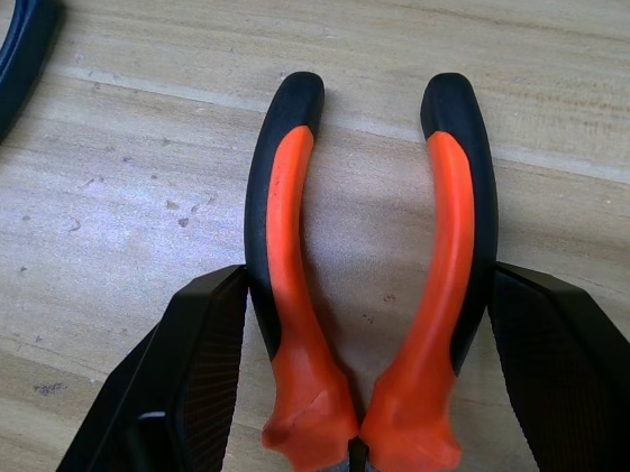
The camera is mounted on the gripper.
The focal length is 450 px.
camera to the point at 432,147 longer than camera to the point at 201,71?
Nope

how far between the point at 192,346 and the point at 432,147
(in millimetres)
Just about 71 millimeters.

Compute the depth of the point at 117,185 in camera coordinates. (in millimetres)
Around 123 millimeters.

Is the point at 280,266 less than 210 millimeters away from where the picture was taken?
Yep

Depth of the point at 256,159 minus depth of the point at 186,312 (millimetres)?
by 31 millimeters

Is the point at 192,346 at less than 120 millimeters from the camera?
Yep

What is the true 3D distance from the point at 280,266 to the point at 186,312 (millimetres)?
Around 29 millimeters, point to point.

